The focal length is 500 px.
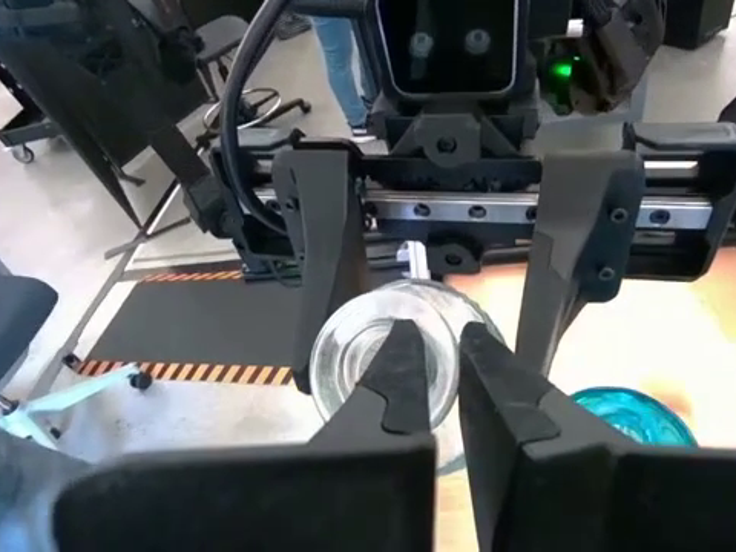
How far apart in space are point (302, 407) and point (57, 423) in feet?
2.940

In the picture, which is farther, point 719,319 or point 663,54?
point 663,54

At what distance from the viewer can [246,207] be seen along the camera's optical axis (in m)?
0.191

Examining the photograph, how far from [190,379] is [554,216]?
1718 mm

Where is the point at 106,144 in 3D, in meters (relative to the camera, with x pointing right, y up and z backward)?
(-1.265, 0.636, -2.473)

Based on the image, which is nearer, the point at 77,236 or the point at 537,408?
the point at 537,408

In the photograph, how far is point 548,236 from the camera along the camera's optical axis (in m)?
0.151

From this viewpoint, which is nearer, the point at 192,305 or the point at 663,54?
the point at 192,305

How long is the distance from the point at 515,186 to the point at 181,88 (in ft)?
9.610

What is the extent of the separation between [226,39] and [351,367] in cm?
270.2

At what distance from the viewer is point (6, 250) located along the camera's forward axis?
2.550m

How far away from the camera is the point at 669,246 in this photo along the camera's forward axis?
0.171m

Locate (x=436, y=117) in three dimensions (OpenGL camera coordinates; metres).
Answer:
(0.023, 0.053, -0.165)

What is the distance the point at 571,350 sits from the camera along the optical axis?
0.513 m

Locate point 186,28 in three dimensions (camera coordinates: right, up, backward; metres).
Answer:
(-0.871, 1.190, -2.432)

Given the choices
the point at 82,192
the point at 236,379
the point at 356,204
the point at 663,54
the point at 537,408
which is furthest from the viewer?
the point at 82,192

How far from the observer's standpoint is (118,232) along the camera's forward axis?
2.388 m

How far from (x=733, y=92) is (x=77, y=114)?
2.776 meters

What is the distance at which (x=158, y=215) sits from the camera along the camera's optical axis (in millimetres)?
2425

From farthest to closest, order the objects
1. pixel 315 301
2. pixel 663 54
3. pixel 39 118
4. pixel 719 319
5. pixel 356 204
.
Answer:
pixel 39 118
pixel 663 54
pixel 719 319
pixel 356 204
pixel 315 301

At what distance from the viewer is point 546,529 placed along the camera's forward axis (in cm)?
6.3

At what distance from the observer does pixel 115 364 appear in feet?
6.048

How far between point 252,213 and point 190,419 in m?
1.552
